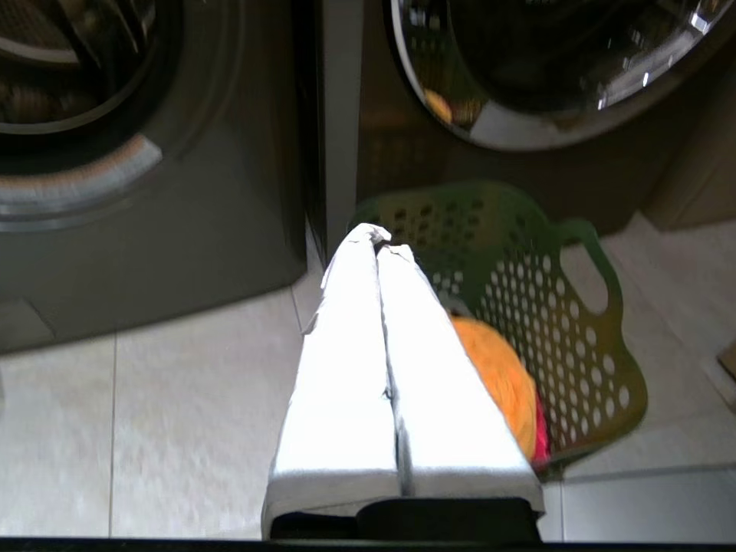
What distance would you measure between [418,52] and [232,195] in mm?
320

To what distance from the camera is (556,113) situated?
2.420 feet

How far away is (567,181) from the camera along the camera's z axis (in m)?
0.883

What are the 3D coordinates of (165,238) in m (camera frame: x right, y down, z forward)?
(-0.308, -0.058, 0.732)

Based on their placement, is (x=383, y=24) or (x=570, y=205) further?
(x=570, y=205)

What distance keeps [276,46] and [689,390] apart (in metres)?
0.834

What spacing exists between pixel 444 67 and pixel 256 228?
363 mm

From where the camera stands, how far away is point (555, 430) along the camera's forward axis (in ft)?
2.234

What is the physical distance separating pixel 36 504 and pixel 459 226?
0.745 m

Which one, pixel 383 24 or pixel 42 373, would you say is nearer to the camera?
pixel 383 24

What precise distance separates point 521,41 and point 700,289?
0.648 meters

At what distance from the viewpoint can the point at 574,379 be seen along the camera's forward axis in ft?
2.088

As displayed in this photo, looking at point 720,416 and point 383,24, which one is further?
point 720,416

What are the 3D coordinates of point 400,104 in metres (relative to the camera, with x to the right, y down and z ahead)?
(0.041, -0.230, 0.677)

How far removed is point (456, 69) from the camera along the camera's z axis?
0.646m

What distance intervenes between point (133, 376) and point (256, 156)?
438 millimetres

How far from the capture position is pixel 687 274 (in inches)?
40.36

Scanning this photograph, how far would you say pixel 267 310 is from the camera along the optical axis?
3.027ft

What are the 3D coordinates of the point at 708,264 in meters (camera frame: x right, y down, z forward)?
(0.672, -0.024, 1.048)

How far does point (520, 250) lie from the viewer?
723mm

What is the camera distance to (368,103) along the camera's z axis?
2.183 ft
